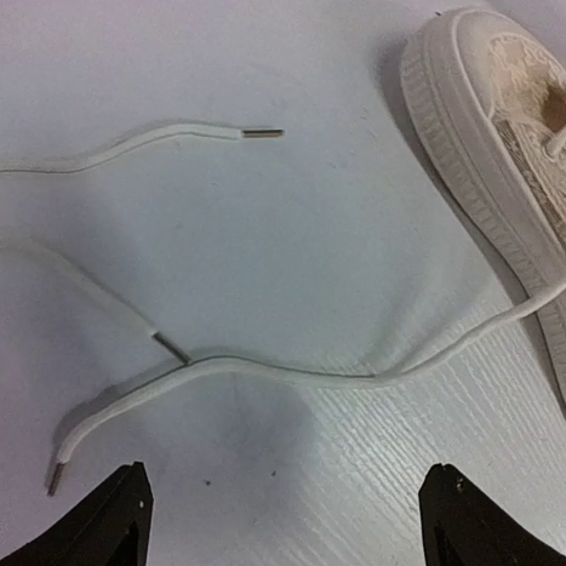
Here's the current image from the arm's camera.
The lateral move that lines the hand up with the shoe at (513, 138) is 9.0 centimeters to the right.
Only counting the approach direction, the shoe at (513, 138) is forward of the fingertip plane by 9.4 centimeters.
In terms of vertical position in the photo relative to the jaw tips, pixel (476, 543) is further down.
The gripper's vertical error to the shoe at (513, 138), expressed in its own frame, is 7.5 centimeters up.
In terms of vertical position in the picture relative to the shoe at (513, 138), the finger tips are further down.
